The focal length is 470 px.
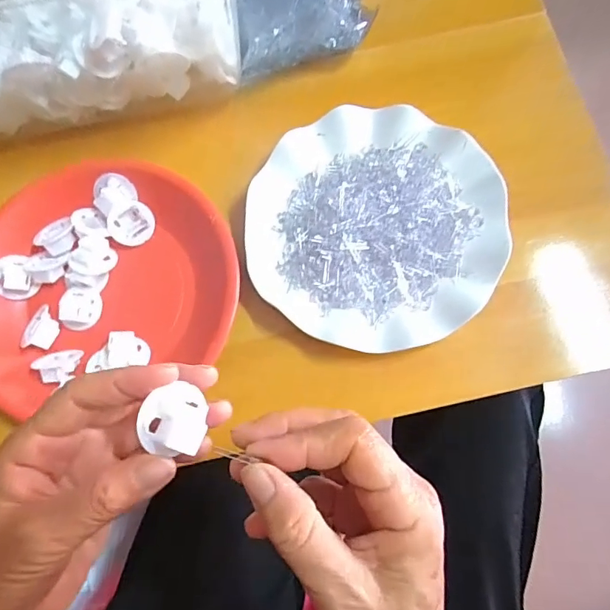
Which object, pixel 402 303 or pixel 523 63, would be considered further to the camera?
pixel 523 63

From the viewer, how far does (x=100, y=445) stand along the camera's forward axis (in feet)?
0.749

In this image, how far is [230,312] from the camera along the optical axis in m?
0.322

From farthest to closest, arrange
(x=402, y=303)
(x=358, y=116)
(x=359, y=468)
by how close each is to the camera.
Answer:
(x=358, y=116), (x=402, y=303), (x=359, y=468)

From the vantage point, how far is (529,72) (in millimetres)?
372

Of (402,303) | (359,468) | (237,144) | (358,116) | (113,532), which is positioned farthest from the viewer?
(113,532)

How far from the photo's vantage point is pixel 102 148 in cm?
38.8

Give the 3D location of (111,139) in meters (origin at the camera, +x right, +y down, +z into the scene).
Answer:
(-0.160, -0.136, 0.386)

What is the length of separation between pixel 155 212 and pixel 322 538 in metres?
0.268

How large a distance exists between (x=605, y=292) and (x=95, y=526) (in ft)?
1.192

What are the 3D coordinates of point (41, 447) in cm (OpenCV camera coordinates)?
(-11.6, 6.3, 20.5)

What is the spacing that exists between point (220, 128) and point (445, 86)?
0.195 m

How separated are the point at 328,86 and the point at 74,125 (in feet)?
0.695

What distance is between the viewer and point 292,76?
39.1cm

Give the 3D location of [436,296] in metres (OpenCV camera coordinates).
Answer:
(0.093, -0.006, 0.329)

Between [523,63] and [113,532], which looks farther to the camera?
[113,532]

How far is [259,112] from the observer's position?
40.1 cm

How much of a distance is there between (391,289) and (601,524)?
3.979ft

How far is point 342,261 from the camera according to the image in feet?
1.070

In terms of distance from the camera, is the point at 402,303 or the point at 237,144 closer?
the point at 402,303

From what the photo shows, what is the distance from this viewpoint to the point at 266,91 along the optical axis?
1.290 feet

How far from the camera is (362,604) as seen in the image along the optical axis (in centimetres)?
17.3

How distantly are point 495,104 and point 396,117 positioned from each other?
0.328ft
